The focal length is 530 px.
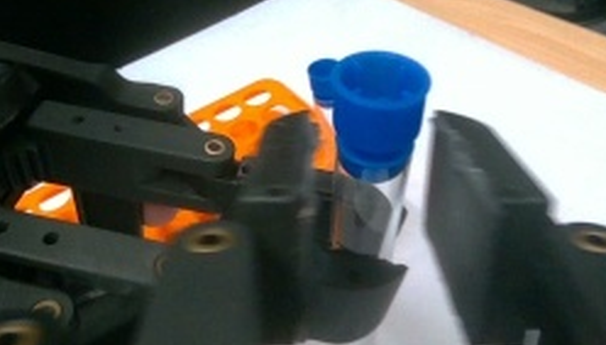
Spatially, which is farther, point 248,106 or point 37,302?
point 248,106

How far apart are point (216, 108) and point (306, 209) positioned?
27.6cm

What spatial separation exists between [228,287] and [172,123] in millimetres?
84

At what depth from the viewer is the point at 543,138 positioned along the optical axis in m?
0.349

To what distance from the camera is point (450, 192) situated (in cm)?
8.8

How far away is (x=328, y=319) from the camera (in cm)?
11.2

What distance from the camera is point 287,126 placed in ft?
0.325

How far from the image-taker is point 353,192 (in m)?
0.104

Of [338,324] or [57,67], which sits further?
[57,67]

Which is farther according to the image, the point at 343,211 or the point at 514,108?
the point at 514,108

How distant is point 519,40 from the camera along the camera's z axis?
0.466m

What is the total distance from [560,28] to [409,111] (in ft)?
1.515

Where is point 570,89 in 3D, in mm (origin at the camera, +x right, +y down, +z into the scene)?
(197, -61, 380)

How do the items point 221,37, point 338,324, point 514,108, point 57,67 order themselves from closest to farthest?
point 338,324 < point 57,67 < point 514,108 < point 221,37

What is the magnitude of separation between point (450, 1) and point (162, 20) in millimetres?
736

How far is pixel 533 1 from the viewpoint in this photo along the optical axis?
1473mm

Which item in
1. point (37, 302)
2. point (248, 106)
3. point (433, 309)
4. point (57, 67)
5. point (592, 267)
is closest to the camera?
point (592, 267)

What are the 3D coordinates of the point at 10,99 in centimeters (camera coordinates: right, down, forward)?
(-6.9, -1.8, 12.7)

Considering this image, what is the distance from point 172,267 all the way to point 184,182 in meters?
0.068

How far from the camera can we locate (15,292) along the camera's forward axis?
0.308 feet

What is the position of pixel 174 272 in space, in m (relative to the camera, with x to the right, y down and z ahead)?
(-0.015, 0.012, 0.065)

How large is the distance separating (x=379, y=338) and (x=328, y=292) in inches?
7.10

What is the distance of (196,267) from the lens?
2.59 inches
